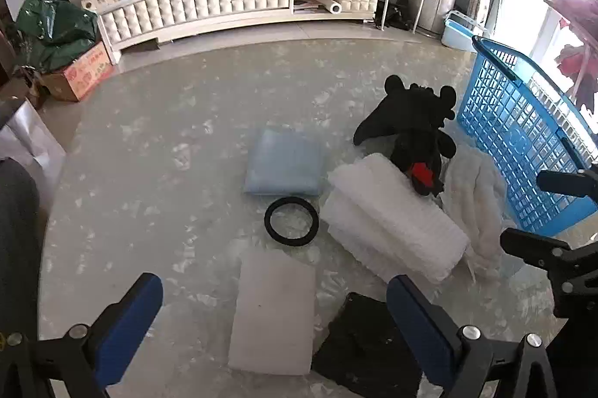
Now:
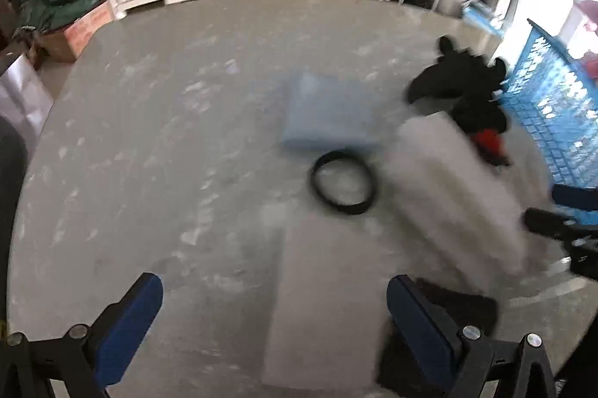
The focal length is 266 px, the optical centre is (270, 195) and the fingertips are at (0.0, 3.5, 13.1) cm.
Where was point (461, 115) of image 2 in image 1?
[400, 152]
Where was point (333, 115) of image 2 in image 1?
[285, 167]
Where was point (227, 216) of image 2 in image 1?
[205, 251]
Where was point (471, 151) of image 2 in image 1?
[402, 185]
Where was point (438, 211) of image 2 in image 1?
[363, 240]
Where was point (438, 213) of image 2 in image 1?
[364, 242]
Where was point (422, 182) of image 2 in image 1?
[350, 218]
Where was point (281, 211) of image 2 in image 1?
[244, 246]
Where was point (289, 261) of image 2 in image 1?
[245, 282]
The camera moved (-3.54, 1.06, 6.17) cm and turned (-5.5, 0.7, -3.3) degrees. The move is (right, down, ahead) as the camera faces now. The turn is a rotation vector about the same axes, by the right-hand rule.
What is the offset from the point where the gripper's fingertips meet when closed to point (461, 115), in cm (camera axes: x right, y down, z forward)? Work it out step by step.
Same point in image 1: (400, 152)
Lens distortion: too large to triangulate
Depth ≈ 18.3 cm
Right of the camera ≈ 16.9 cm
Down from the camera ≈ -7.1 cm
Offset = (right, down, depth) - fingertips = (16.9, -7.1, 18.3) - (0.0, 3.5, 13.1) = (16.9, -10.6, 5.2) cm
Would closing now pinch that exact spot? no
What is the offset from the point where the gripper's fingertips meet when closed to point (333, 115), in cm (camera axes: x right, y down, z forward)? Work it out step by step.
Same point in image 1: (285, 167)
Lens distortion: small
Corrected for the turn = (285, 167) rotated by (5.5, -0.7, 3.3) degrees = (284, 142)
Disparity in x = 284 - 333 = -49 px
Pixels from centre = 284 - 270 = 14 px
Depth = (focal length * move right - pixels from centre * move ahead) / disparity = (266 * (-3.54) - 14 * 6.17) / (-49) = (-941.64 - 86.38) / (-49) = -1028.02 / (-49) = 21.0 cm
Right of the camera ≈ 5.2 cm
Down from the camera ≈ -6.6 cm
Offset = (right, down, depth) - fingertips = (5.2, -6.6, 21.0) - (0.0, 3.5, 13.1) = (5.2, -10.1, 7.9) cm
Would closing now pinch that exact spot? no
